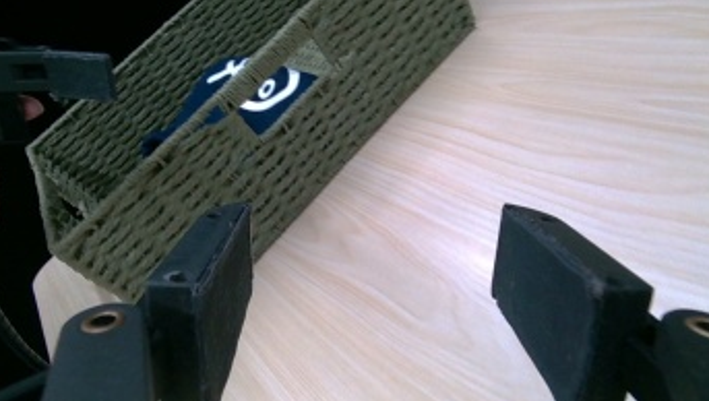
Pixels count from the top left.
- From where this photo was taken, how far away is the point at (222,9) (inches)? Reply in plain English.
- The distance between the lens and the point at (222,9) is 20.7 inches.
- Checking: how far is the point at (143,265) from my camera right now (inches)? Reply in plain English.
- The depth of the point at (143,265) is 11.8 inches.
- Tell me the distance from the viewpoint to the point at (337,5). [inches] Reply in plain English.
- The distance from the camera to the point at (337,5) is 13.1 inches.
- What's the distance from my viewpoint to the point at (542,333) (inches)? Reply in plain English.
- The scene depth at the point at (542,333) is 3.4 inches.
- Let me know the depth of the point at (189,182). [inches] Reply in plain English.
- The range from the camera to the point at (189,182) is 11.9 inches.
